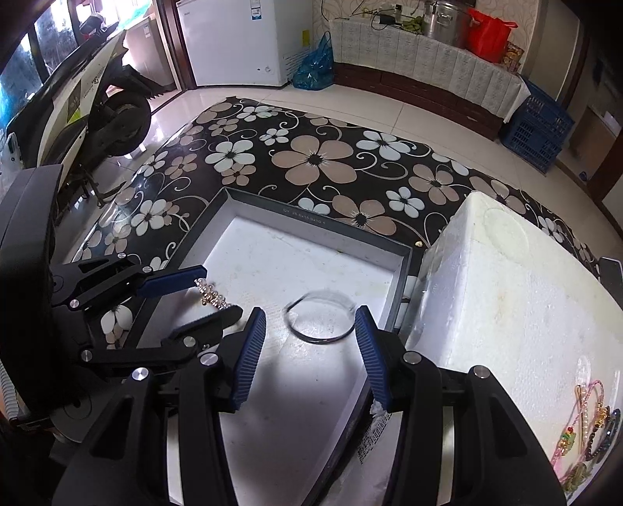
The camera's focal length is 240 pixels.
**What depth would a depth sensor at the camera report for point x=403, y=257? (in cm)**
17.7 centimetres

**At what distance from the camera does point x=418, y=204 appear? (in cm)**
23.9 centimetres

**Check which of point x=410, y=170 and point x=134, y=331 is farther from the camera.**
point x=410, y=170

